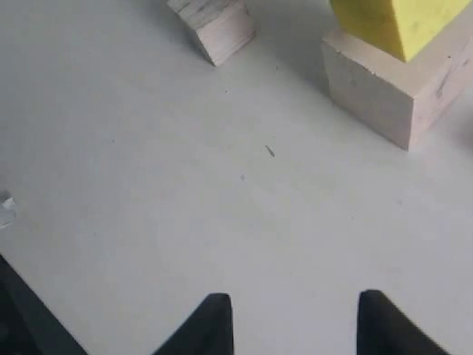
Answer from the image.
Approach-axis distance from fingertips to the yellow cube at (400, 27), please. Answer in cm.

15.8 centimeters forward.

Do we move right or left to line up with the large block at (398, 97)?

Pretty sure it's right.

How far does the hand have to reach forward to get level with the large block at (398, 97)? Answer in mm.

200 millimeters more.

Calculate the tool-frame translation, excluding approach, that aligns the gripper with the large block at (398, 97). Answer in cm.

The gripper should go 7.3 centimeters right and 3.4 centimeters up.

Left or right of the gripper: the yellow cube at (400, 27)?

Right, I think.

